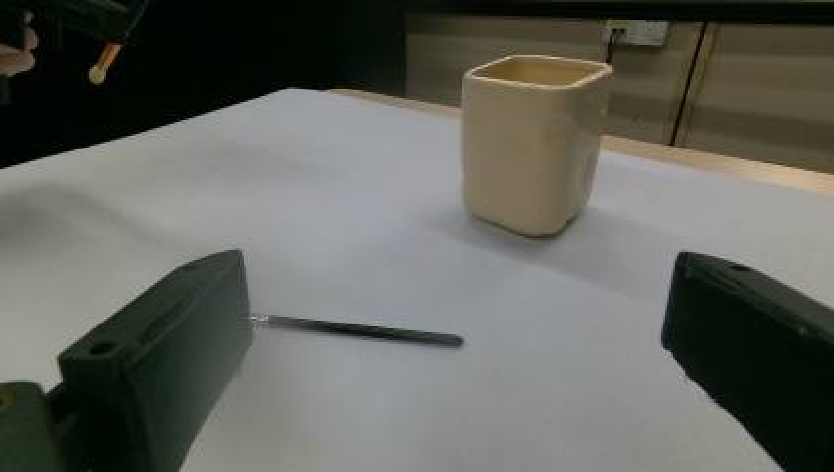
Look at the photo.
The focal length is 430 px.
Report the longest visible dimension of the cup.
13.5 centimeters end to end.
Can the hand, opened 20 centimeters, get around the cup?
Yes.
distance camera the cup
It's about 25.4 centimeters away.
